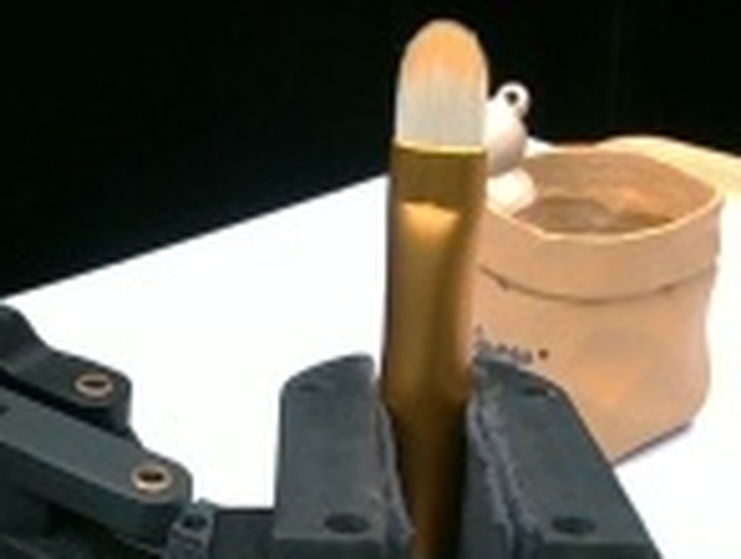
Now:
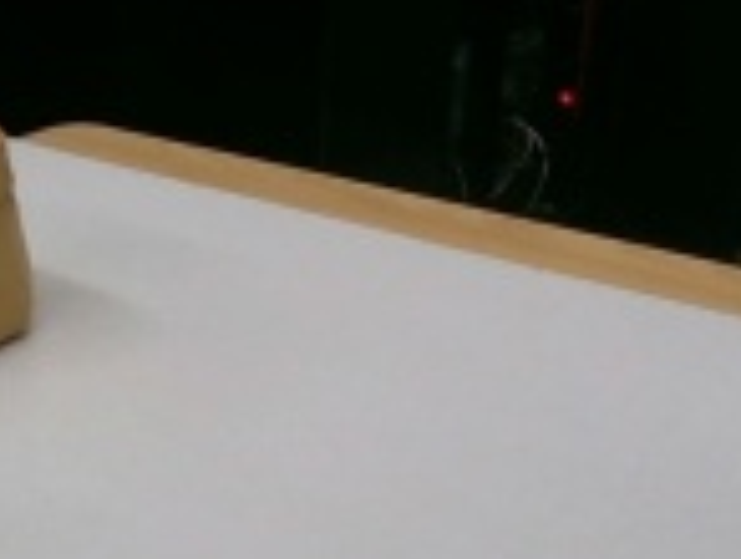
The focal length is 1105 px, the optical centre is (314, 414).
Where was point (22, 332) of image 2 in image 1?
[690, 420]
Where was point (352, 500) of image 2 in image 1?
out of view
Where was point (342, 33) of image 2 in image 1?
out of view
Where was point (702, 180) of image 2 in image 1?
out of view
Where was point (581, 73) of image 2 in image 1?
out of view
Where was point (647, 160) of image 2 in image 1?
out of view
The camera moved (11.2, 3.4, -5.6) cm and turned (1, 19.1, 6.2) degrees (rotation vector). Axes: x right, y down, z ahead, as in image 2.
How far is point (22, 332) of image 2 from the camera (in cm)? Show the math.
Match in image 1: (690, 420)
Lens distortion: small
Corrected for the turn = (690, 420) rotated by (-1, -19.1, -6.2) degrees = (308, 419)
Shift in x = 308 - 22 = 286 px
Pixels from centre = 308 - 314 = -6 px
Depth = (focal length · move right - pixels from centre · move ahead) / shift = (1105 · 11.2 - (-6) · (-5.6)) / 286 = (12376 - 33.6) / 286 = 12342.4 / 286 = 43.2 cm
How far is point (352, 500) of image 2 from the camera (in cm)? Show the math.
Match in image 1: out of view, so can't triangulate
Estimated depth ≈ 33.1 cm
